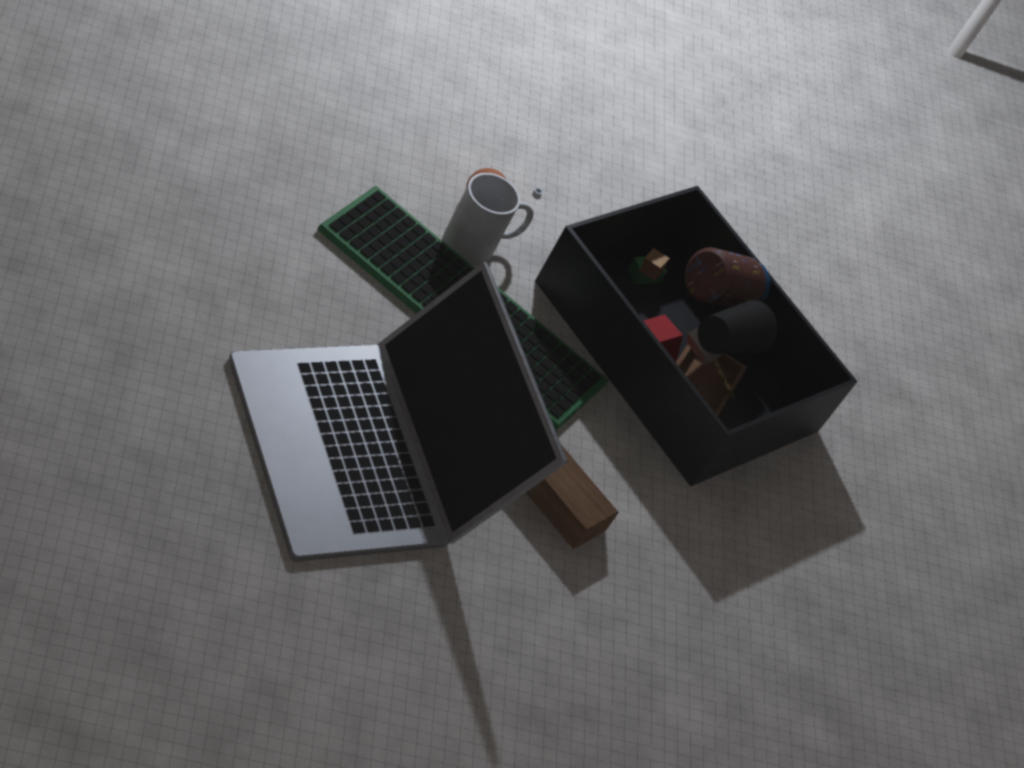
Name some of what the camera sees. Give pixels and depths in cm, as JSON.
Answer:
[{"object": "cup", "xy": [739, 329], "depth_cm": 275.9}, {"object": "laptop", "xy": [400, 429], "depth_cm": 262.5}]

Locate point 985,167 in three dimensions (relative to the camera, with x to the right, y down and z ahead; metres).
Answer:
(0.803, -0.367, 3.456)

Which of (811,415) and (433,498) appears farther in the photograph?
(811,415)

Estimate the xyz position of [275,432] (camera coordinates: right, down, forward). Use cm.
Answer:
(-29.6, 6.1, 255.1)

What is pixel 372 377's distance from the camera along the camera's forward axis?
8.734 feet

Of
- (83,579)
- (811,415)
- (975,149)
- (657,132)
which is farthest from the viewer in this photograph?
(975,149)

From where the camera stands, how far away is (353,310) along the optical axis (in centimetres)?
274.0

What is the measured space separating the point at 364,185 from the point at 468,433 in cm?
49.9

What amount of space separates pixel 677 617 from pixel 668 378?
0.330 m

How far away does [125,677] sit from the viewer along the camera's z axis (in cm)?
227.9

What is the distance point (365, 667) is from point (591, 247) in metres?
0.785

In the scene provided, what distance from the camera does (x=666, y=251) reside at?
3.033m

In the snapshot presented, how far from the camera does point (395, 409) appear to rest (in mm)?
2644

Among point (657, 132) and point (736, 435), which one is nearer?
point (736, 435)

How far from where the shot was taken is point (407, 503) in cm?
255.7

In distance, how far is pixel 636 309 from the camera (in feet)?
9.624

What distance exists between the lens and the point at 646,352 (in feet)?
9.041

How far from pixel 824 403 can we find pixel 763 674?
0.420 metres
